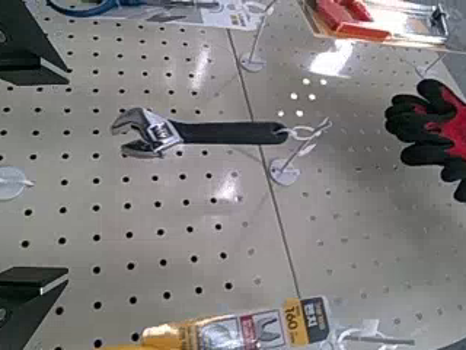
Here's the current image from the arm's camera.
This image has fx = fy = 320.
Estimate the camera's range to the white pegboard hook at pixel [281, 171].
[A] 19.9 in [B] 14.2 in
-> B
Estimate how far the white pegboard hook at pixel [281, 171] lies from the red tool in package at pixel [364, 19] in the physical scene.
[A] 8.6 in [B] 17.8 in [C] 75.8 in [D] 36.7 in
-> A
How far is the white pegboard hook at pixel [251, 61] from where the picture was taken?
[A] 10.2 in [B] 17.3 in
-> B
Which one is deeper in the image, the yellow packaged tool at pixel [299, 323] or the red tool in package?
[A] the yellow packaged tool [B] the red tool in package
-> B
